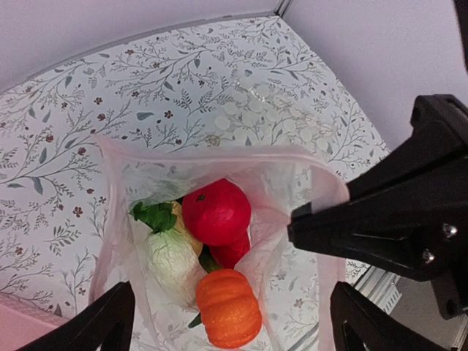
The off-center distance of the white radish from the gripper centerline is 6 cm left.
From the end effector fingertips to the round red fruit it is 15 cm.
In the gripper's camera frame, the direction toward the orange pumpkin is down.
